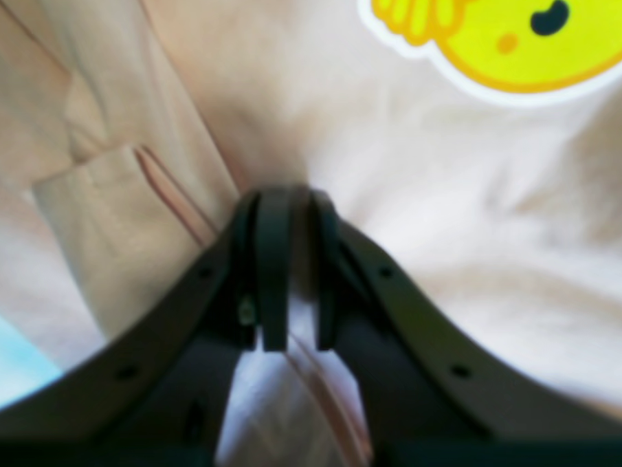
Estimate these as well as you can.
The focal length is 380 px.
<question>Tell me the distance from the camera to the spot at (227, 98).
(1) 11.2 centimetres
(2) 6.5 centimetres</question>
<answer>(1) 11.2 centimetres</answer>
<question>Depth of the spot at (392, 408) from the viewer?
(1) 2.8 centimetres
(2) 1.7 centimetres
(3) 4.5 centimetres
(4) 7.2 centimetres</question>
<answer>(4) 7.2 centimetres</answer>
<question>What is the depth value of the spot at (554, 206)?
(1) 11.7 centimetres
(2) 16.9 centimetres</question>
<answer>(1) 11.7 centimetres</answer>
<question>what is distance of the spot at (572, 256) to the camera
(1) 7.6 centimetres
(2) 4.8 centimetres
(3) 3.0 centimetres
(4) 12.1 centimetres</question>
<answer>(4) 12.1 centimetres</answer>
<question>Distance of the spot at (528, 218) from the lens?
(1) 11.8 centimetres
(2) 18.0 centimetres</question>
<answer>(1) 11.8 centimetres</answer>
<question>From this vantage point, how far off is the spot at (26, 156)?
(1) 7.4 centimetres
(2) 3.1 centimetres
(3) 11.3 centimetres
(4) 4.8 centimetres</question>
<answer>(3) 11.3 centimetres</answer>
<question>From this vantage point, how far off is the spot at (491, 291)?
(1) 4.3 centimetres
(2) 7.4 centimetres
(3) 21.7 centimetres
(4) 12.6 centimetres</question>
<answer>(4) 12.6 centimetres</answer>
